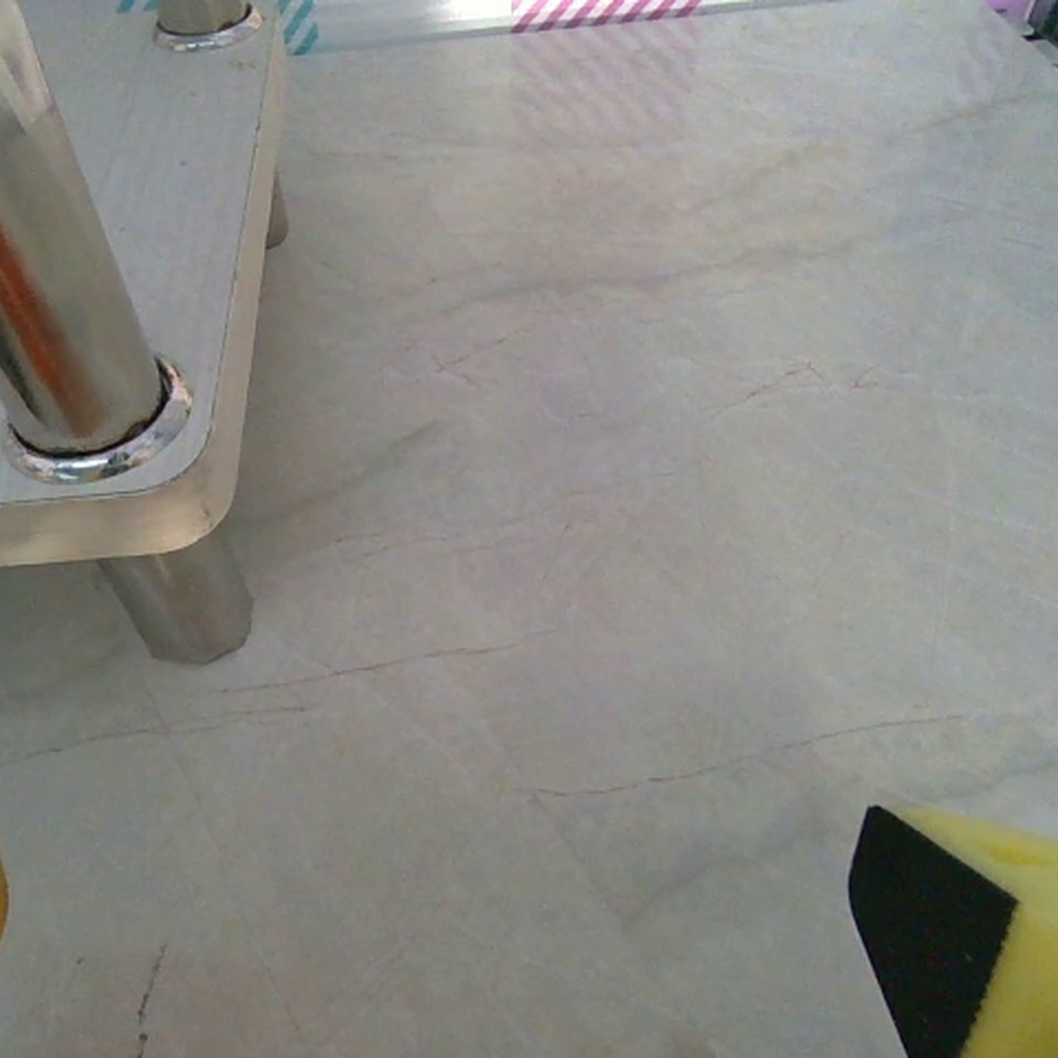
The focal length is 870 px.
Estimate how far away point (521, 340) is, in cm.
24.8
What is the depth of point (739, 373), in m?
0.231
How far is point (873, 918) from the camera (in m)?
0.090
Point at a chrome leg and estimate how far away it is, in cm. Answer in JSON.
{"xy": [186, 596], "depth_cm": 17.2}
